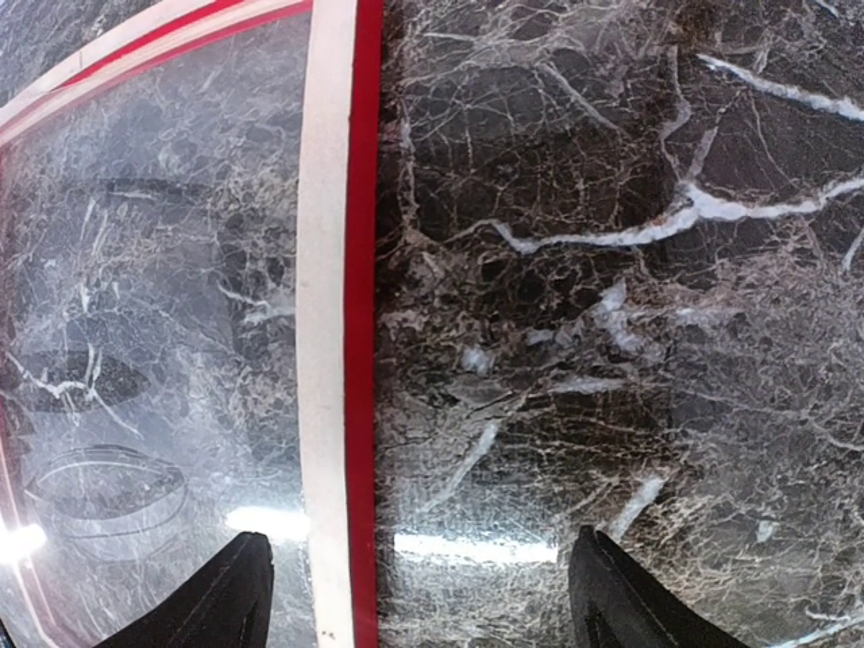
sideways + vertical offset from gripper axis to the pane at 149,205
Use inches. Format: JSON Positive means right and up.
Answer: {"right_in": -4.7, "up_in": 2.3}
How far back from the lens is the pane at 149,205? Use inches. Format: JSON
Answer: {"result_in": 6.8}
